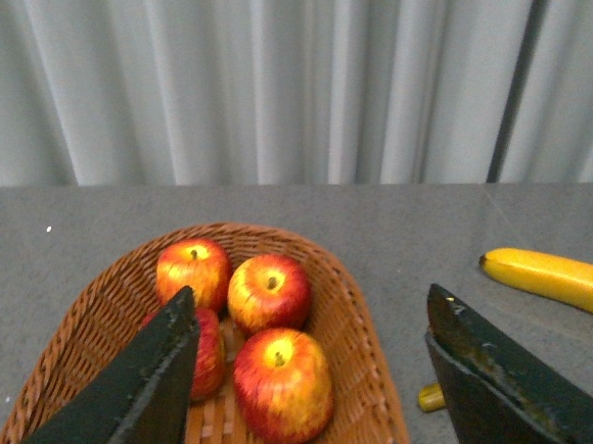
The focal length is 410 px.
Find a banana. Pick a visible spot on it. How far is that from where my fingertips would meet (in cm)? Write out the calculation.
Where the fingertips would meet: at (302, 290), depth ≈ 10.2 cm
Banana: at (563, 280), depth ≈ 38.9 cm
Forward = object depth − fingertip depth = 38.9 − 10.2 = 28.7 cm
Right of the fingertips ≈ 27.8 cm
Down from the fingertips ≈ 5.1 cm
Total distance = √(forward² + right² + down²) = √(28.7² + 27.8² + 5.1²) = 40.3 cm
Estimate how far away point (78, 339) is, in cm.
31.5
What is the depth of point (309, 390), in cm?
25.4
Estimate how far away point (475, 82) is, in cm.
55.0
